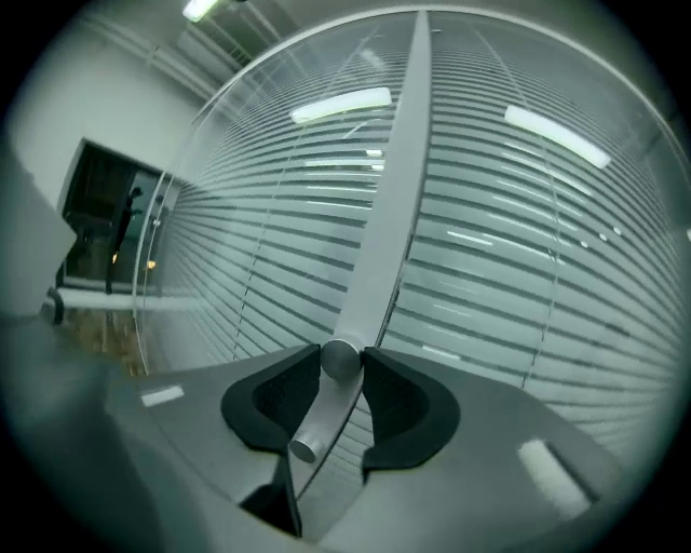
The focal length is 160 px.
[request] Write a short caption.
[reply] A gripper's dark jaws close in on a round metal fitting in front of striped, reflective panels.
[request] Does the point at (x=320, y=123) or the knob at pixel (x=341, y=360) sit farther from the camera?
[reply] the point at (x=320, y=123)
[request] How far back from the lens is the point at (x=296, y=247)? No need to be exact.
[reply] 18 cm
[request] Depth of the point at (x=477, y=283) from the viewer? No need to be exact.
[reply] 11 cm
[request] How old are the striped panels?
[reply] The photo can't tell their age.
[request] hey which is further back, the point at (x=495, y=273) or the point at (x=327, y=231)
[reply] the point at (x=327, y=231)
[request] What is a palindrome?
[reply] It's a word or phrase that reads the same forwards and backwards, such as "level".
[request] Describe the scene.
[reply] A gripper with dark, curved jaws is held up to a round metal piece on a grey vertical strip. Behind it are shiny glass-like panels with horizontal stripes and reflected lights. A pale wall with a dark opening is on the left, and a lit ceiling light is above.
